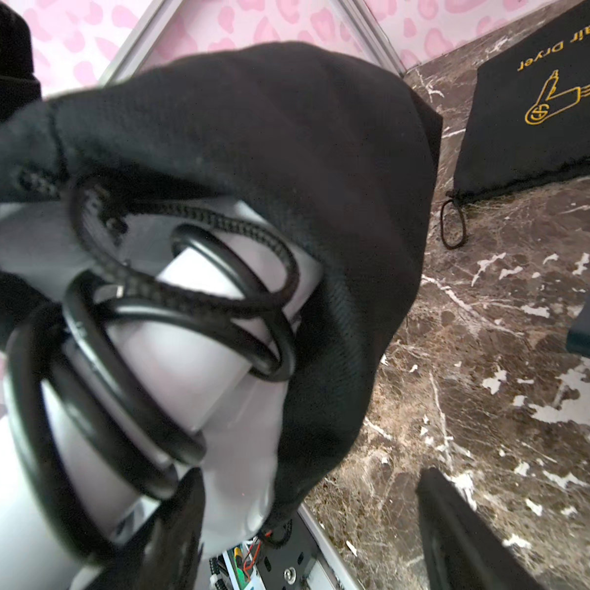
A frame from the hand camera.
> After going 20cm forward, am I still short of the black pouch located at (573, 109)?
Yes.
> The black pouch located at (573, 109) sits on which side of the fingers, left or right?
My answer: right.
